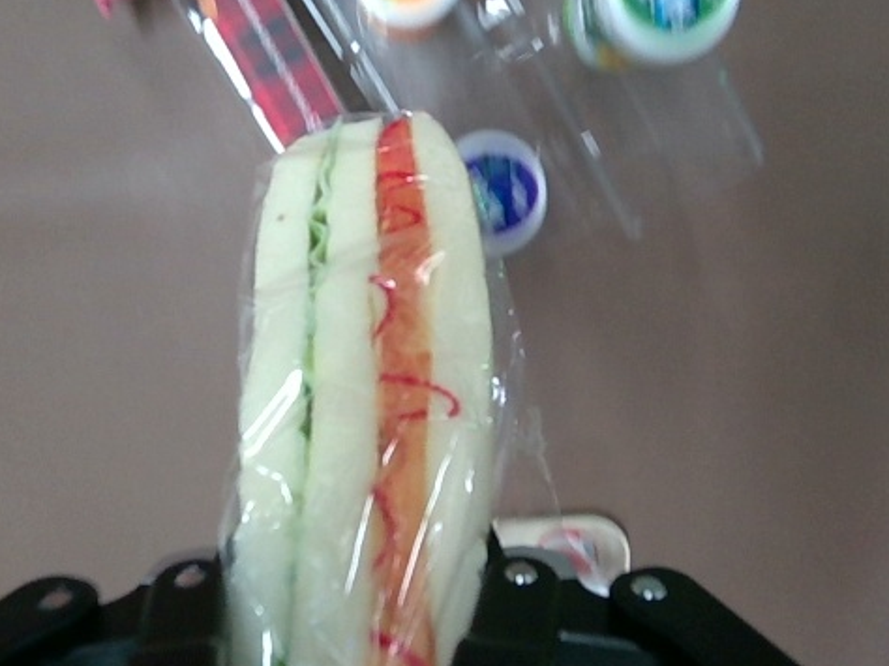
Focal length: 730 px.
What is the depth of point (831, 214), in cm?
53.4
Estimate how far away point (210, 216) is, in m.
0.521
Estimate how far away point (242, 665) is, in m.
0.110
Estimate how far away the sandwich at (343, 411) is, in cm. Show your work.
True size ≈ 4.9 cm
Edges: (240, 404), (495, 423)
Size in the image = √((495 − 240)² + (423 − 404)²) = 256 px
Distance from the camera = focal length × true size ÷ size in the image = 730 × 4.9 ÷ 256 = 14.0 cm
